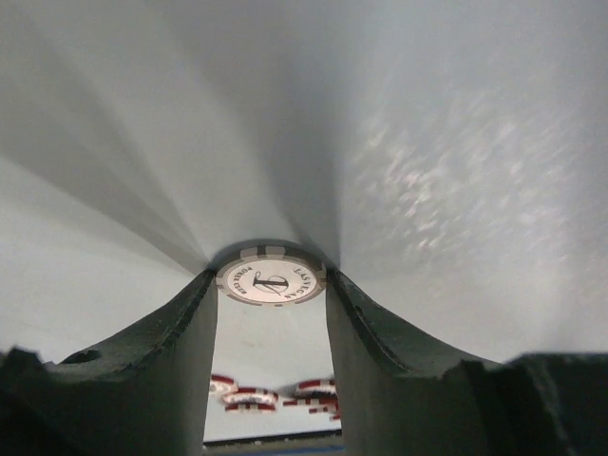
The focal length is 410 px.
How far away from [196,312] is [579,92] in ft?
0.328

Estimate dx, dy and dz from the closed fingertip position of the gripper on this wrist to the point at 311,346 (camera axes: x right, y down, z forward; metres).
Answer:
(0.015, 0.042, 0.061)

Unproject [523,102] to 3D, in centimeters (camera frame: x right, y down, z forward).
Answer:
(4.7, -2.7, 9.2)

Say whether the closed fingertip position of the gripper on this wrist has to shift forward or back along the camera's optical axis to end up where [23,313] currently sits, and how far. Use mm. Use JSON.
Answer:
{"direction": "forward", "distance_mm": 21}

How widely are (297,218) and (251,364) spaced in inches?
5.44

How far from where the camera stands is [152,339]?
0.271ft

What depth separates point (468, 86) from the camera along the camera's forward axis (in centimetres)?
8.8

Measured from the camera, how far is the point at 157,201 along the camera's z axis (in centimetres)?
11.3

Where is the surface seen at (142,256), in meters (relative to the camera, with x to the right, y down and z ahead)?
(-0.056, 0.010, 0.136)

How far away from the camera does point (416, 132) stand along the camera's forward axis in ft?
0.320

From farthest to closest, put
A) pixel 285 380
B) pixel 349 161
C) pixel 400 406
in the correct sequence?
pixel 285 380 > pixel 349 161 > pixel 400 406

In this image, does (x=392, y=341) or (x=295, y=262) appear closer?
(x=392, y=341)

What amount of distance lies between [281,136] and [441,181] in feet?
0.150

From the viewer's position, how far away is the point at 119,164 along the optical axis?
0.101 m

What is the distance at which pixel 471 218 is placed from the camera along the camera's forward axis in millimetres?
126

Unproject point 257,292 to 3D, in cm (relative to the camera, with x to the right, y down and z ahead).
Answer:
(-1.7, 2.3, 14.8)

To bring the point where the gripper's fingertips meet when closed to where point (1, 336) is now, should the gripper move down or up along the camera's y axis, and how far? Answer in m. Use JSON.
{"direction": "down", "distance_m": 0.036}

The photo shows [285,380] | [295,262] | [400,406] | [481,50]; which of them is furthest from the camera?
[285,380]

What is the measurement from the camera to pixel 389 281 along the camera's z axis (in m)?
0.156

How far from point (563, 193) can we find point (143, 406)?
118 millimetres

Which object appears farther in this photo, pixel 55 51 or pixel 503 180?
pixel 503 180

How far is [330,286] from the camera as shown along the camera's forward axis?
13.4 cm

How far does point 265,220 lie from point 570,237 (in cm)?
9.8

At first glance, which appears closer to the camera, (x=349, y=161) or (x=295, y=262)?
(x=349, y=161)

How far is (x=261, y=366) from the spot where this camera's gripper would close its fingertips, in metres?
0.105

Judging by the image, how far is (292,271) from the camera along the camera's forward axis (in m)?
0.137
